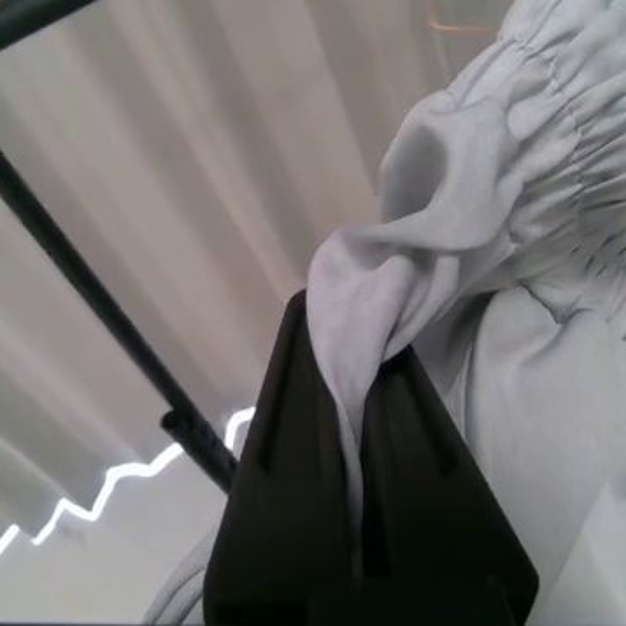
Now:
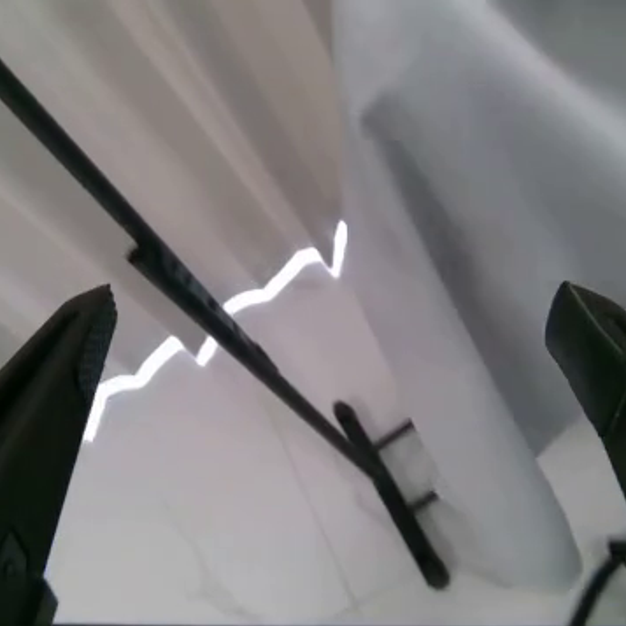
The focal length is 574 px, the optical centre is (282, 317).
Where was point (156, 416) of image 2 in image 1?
[162, 516]
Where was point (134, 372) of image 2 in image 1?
[148, 465]
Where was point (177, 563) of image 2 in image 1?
out of view
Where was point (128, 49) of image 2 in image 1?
[198, 183]
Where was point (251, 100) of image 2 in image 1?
[303, 236]
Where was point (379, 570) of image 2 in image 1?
out of view
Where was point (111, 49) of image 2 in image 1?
[183, 181]
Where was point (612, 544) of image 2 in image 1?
out of view
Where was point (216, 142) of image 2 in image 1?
[264, 269]
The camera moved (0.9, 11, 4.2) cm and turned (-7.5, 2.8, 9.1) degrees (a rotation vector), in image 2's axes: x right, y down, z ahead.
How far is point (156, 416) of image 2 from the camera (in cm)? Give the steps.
In image 1: (162, 516)
Lens distortion: small
Corrected for the turn = (162, 516) rotated by (7.5, -2.8, -9.1) degrees = (164, 455)
Parallax in y = 455 - 416 = 39 px
Pixels from centre = 455 - 317 = 138 px
Depth = (focal length × move down - pixels from centre × move ahead) / parallax = (574 × 11 - 138 × 4.2) / 39 = (6314 - 579.6) / 39 = 5734.4 / 39 = 147.0 cm
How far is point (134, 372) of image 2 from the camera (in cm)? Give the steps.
In image 1: (148, 465)
Lens distortion: small
Corrected for the turn = (148, 465) rotated by (7.5, -2.8, -9.1) degrees = (141, 410)
Parallax in y = 410 - 372 = 38 px
Pixels from centre = 410 - 317 = 93 px
Depth = (focal length × move down - pixels from centre × move ahead) / parallax = (574 × 11 - 93 × 4.2) / 38 = (6314 - 390.6) / 38 = 5923.4 / 38 = 155.9 cm
